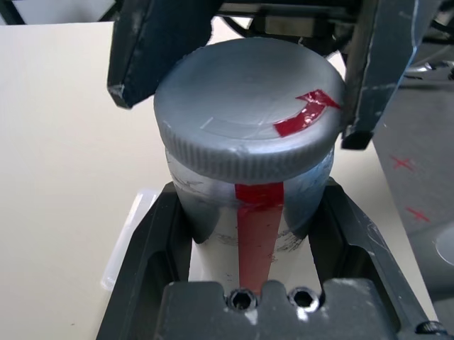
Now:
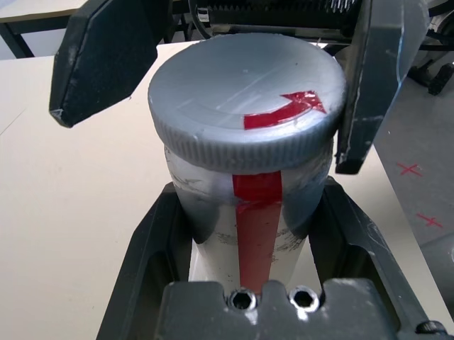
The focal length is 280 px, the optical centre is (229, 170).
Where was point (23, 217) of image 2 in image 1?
[12, 192]
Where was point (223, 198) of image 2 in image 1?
on the gripper
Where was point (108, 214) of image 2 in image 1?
[101, 193]
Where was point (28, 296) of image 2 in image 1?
[17, 271]
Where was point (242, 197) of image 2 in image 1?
on the gripper
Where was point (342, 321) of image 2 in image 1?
on the gripper
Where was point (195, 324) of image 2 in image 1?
on the gripper
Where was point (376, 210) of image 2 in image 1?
[369, 202]
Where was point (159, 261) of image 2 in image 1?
on the gripper
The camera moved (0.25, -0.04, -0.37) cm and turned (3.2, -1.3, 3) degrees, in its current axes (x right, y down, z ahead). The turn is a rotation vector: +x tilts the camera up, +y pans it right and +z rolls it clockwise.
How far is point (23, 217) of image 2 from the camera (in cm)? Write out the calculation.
Match in image 1: (12, 192)
Lens distortion: too large to triangulate
Estimated depth: about 33.1 cm
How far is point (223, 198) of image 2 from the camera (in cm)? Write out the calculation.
Match in image 1: it moves with the camera, so can't triangulate
Estimated depth: about 8.4 cm
